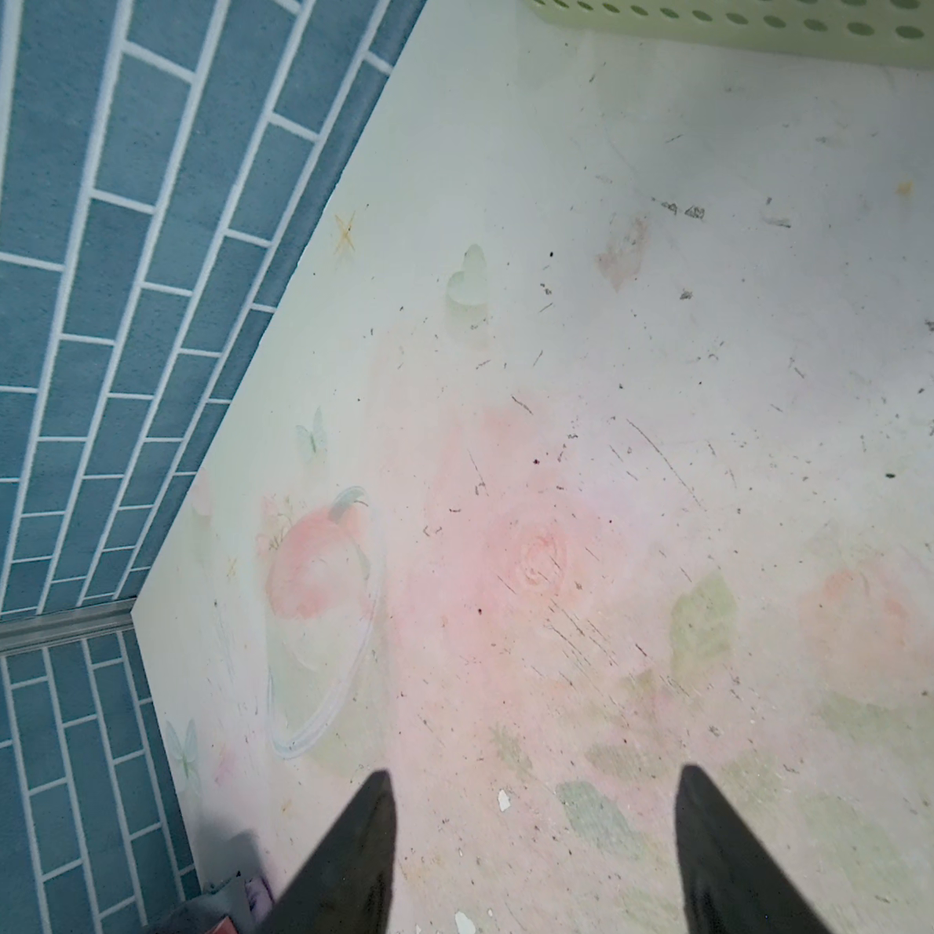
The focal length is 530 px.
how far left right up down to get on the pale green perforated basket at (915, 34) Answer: right 12.1 cm / up 13.2 cm
